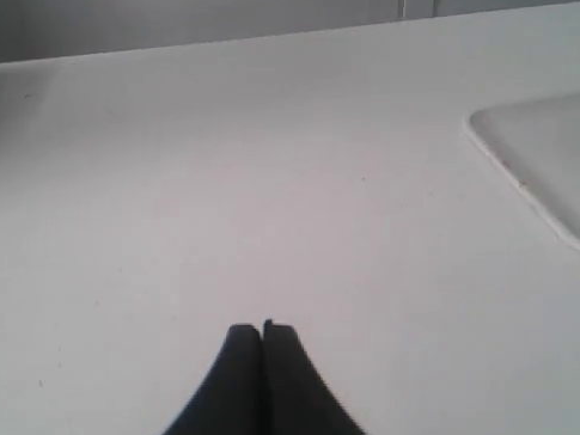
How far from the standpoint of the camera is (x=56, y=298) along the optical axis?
367 mm

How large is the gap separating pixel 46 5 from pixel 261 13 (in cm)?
39.5

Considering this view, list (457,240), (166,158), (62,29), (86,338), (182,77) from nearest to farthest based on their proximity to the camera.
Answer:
(86,338)
(457,240)
(166,158)
(182,77)
(62,29)

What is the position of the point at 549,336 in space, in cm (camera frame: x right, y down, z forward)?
(13.7, 6.3, 32.4)

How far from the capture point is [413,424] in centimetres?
28.7

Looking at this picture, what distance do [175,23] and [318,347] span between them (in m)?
0.908

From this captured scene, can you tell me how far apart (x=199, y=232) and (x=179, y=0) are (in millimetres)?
782

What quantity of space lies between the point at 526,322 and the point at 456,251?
0.211ft

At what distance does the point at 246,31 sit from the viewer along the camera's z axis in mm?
1106

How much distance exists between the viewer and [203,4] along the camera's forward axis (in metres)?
1.070

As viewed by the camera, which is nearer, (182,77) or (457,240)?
(457,240)

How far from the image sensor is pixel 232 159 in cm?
48.7

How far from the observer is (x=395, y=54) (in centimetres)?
63.1

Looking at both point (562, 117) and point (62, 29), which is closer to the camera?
point (562, 117)

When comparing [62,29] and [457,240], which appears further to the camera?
[62,29]

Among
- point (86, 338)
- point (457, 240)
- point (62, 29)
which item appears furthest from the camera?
point (62, 29)

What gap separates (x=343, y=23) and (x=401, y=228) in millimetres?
799

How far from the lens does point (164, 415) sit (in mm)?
297

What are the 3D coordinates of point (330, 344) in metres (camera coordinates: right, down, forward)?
(0.022, 0.070, 0.326)

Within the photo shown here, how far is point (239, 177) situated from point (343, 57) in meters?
0.238

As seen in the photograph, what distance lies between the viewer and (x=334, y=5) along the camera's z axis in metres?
1.087

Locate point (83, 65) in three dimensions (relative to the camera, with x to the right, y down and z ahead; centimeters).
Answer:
(-23.8, -17.5, 66.5)

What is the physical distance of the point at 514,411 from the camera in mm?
290
